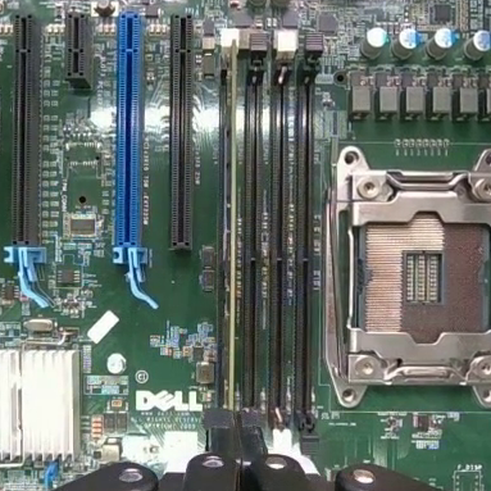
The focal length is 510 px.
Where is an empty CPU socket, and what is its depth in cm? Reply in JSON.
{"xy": [423, 278], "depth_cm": 19.9}
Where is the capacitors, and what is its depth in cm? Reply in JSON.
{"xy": [444, 40], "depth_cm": 19.3}
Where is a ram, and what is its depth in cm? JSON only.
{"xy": [230, 226], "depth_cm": 19.9}
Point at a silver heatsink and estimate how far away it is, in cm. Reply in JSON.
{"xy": [21, 404], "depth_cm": 19.4}
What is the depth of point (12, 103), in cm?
20.3
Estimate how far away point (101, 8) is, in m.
0.199
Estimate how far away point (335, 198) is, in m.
0.198
